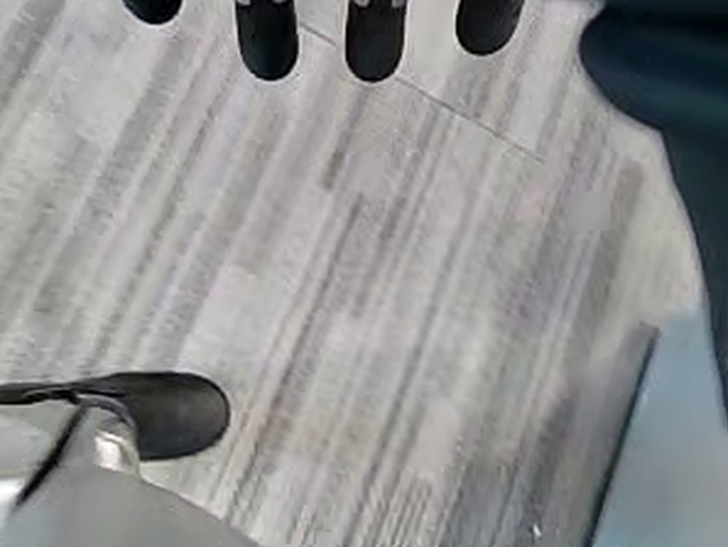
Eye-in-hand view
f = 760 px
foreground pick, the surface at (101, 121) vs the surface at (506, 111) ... The surface at (101, 121)
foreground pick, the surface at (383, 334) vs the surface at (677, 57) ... The surface at (677, 57)
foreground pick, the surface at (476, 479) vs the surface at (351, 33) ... The surface at (351, 33)
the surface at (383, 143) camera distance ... 69 centimeters
